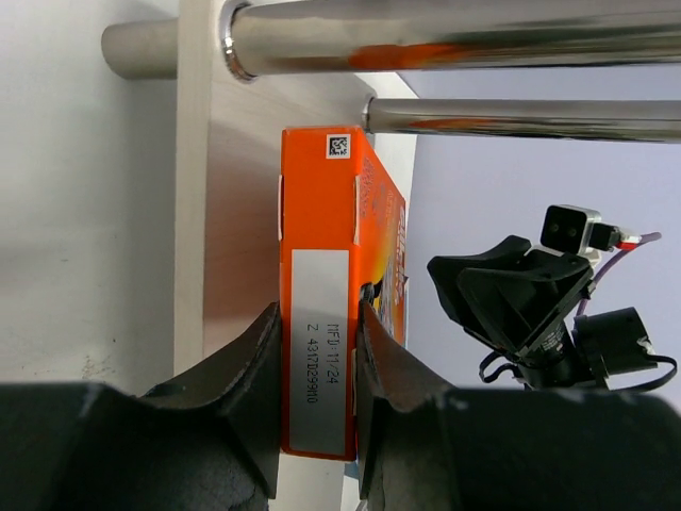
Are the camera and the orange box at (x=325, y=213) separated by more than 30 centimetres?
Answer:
No
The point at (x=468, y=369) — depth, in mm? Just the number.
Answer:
807
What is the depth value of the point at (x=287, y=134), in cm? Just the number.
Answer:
12.2
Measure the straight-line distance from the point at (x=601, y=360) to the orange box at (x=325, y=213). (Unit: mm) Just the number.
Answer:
370
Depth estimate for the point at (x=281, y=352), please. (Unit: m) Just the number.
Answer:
0.120
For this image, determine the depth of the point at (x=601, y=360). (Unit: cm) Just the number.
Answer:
37.7
